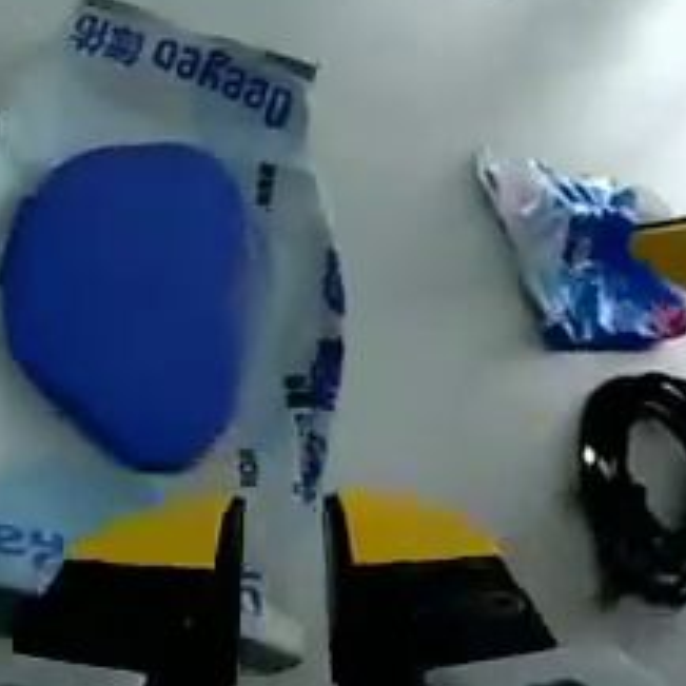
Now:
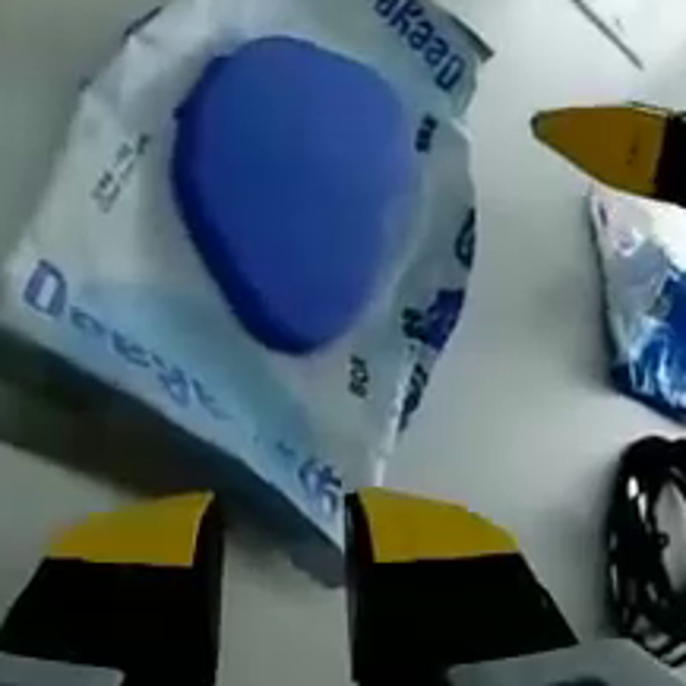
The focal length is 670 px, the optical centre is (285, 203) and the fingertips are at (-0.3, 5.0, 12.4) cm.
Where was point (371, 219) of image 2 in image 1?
[222, 304]
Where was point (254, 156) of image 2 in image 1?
[82, 295]
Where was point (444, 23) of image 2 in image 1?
[255, 61]
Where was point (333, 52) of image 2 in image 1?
[140, 144]
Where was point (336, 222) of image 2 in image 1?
[184, 325]
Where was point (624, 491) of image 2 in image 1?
[586, 453]
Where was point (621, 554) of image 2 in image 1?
[599, 514]
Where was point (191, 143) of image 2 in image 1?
[17, 309]
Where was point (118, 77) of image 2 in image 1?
out of view
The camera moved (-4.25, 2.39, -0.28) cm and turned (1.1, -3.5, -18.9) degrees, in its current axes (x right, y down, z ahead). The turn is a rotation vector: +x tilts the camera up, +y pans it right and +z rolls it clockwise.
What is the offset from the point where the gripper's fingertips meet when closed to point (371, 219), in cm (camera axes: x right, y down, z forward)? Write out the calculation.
Same point in image 1: (222, 304)
Lens distortion: small
With the camera's turn undone = (222, 304) rotated by (-1.1, 3.5, 18.9) degrees = (231, 297)
Disparity in x = 231 - 371 = -140 px
Pixels from centre = 231 - 285 = -54 px
Depth = (focal length · move right - pixels from centre · move ahead) / disparity = (670 · (-4.25) - (-54) · (-0.28)) / (-140) = (-2847.5 - 15.12) / (-140) = -2862.62 / (-140) = 20.4 cm
Right of the camera = (x - centre x) · depth / focal length = (371 - 285) · 20.4 / 670 = 2.6 cm
Down from the camera = (y - centre y) · depth / focal length = (219 - 203) · 20.4 / 670 = 0.5 cm
From the fingertips = (right, down, depth) - fingertips = (2.6, 0.5, 20.4) - (-0.3, 5.0, 12.4) = (2.9, -4.5, 8.0) cm
Between the fingers? no
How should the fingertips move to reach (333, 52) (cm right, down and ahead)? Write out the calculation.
Same point in image 1: (140, 144)
Lens distortion: small
With the camera's turn undone = (140, 144) rotated by (-1.1, 3.5, 18.9) degrees = (206, 121)
Disparity in x = 206 - 333 = -127 px
Pixels from centre = 206 - 285 = -79 px
Depth = (focal length · move right - pixels from centre · move ahead) / disparity = (670 · (-4.25) - (-79) · (-0.28)) / (-127) = (-2847.5 - 22.12) / (-127) = -2869.62 / (-127) = 22.6 cm
Right of the camera = (x - centre x) · depth / focal length = (333 - 285) · 22.6 / 670 = 1.6 cm
Down from the camera = (y - centre y) · depth / focal length = (52 - 203) · 22.6 / 670 = -5.1 cm
From the fingertips = (right, down, depth) - fingertips = (1.6, -5.1, 22.6) - (-0.3, 5.0, 12.4) = (1.9, -10.1, 10.2) cm
Between the fingers? no
